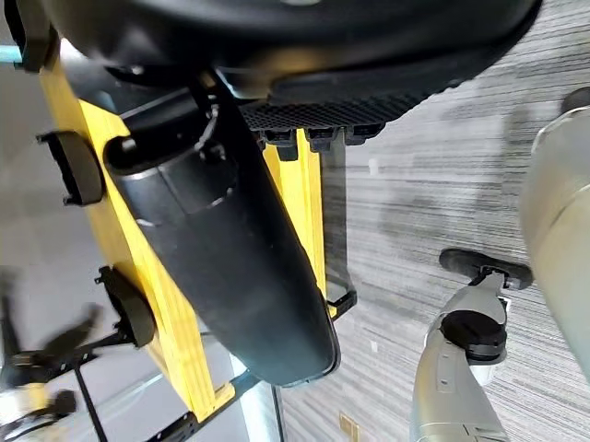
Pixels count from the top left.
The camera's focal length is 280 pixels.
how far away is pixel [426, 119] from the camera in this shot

About 65.0cm.

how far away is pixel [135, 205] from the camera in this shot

About 6.2cm.

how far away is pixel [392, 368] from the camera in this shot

About 95.8cm.

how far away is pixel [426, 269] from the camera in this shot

About 75.8cm.

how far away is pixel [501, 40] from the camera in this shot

About 4.6cm.

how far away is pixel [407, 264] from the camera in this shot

About 79.1cm.

